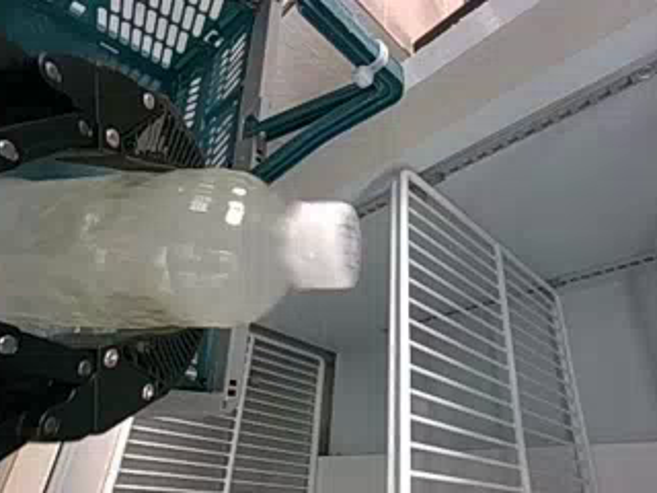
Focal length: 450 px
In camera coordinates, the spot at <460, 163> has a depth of 386 millimeters.
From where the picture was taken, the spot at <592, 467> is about 471 millimeters away.
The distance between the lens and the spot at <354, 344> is 807 millimeters.
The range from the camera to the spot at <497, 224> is 466 millimeters.
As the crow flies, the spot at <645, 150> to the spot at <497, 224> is 149 millimeters.
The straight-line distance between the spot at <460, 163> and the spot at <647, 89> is 144 millimeters.
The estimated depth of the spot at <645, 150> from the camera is 356 millimeters.
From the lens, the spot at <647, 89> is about 305 millimeters away.
